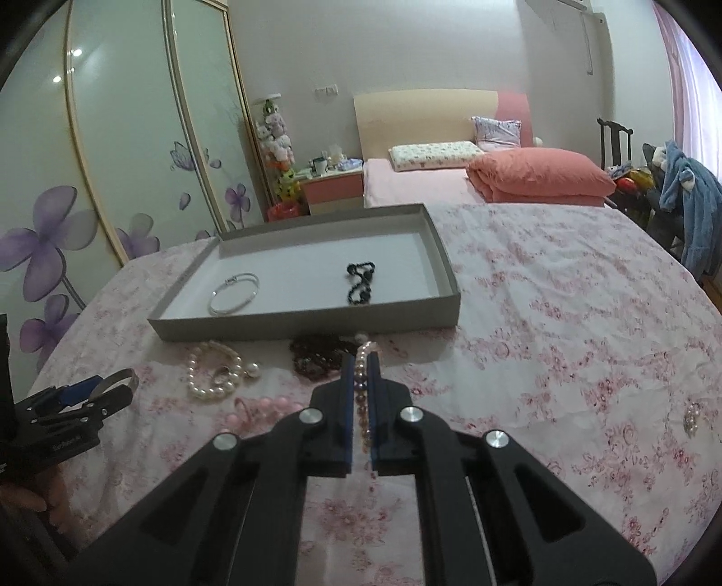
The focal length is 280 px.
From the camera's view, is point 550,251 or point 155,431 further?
point 550,251

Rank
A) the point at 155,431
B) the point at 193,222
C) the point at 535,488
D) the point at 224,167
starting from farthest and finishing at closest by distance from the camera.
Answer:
1. the point at 224,167
2. the point at 193,222
3. the point at 155,431
4. the point at 535,488

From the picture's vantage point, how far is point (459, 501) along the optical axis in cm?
4.6

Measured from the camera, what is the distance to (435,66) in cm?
156.9

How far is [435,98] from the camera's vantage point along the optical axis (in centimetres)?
170.7

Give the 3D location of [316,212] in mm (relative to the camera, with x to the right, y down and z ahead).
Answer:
(-337, -631, 2054)

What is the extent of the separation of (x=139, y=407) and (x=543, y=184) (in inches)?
54.38

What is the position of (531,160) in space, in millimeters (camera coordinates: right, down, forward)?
(775, -605, 970)

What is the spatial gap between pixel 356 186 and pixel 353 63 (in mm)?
1065

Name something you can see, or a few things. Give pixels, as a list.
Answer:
- pink pearl bracelet (361, 387)

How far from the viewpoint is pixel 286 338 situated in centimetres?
24.1

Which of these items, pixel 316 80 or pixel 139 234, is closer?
pixel 139 234

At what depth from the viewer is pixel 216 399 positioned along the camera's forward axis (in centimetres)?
19.8

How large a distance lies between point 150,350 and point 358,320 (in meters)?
0.255

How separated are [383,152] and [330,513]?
7.418ft

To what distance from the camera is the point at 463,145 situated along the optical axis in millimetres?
1749

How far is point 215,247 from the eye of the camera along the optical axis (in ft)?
1.303

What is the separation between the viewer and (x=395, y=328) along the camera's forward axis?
22.7 cm
